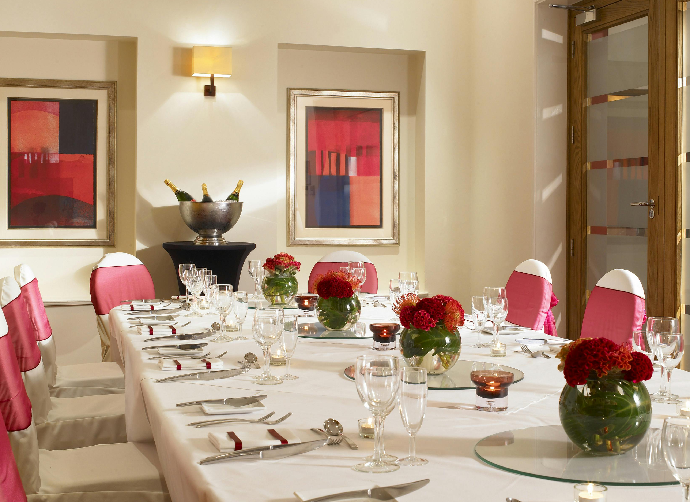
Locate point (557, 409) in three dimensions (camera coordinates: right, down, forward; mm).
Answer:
(468, 347, 1597)

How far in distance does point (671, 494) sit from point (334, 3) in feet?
16.5

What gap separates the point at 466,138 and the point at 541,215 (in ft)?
3.70

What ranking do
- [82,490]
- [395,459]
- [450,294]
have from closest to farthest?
[395,459] < [82,490] < [450,294]

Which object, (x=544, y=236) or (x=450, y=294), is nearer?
(x=544, y=236)

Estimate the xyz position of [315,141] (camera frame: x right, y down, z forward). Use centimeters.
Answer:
(-23, -88, 588)

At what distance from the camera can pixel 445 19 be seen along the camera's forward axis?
5735mm

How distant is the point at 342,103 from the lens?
5.90 m

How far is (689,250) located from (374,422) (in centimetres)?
323

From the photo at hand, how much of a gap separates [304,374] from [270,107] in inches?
150

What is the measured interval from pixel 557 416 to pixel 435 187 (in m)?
4.33

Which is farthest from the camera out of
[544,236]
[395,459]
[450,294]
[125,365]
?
[450,294]

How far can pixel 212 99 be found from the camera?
213 inches

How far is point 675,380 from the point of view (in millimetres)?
1924

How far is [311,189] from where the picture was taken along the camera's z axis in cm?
589

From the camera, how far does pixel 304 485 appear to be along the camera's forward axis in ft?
3.90

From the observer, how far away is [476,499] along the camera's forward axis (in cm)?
111

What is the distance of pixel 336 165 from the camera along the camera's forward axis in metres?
5.93

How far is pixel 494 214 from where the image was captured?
18.2ft

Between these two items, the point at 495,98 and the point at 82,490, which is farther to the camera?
the point at 495,98

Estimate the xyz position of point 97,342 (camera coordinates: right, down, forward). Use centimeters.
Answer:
(-181, 67, 546)

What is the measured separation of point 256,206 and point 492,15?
2306 mm

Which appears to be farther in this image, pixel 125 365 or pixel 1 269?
pixel 1 269
